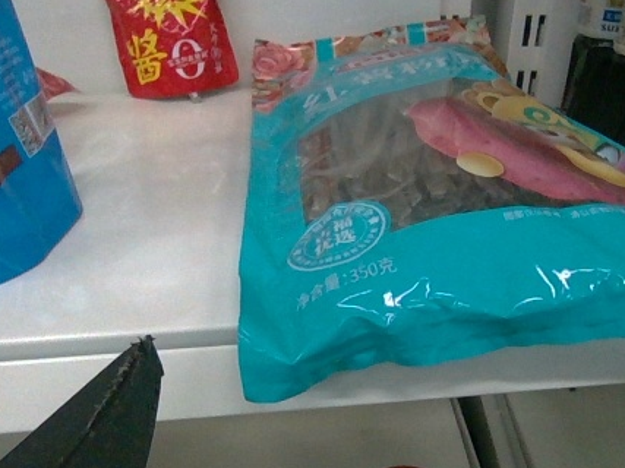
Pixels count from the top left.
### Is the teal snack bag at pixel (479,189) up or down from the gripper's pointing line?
down

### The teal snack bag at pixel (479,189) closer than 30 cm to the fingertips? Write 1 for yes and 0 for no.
1

